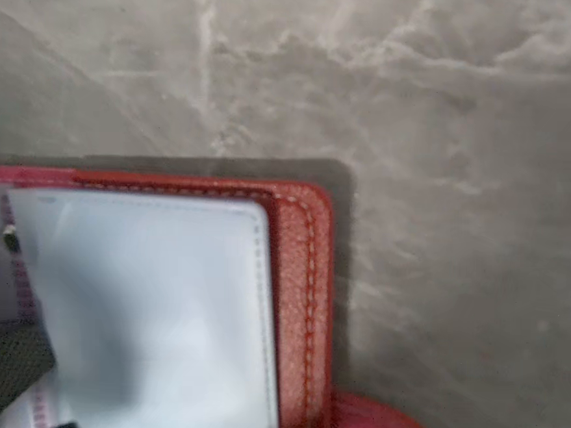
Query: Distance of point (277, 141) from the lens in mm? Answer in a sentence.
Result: The distance from the camera to point (277, 141) is 85 millimetres.
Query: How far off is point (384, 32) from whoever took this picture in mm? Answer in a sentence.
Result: The scene depth at point (384, 32) is 76 millimetres.
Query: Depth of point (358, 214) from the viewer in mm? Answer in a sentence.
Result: Looking through the camera, point (358, 214) is about 82 millimetres away.
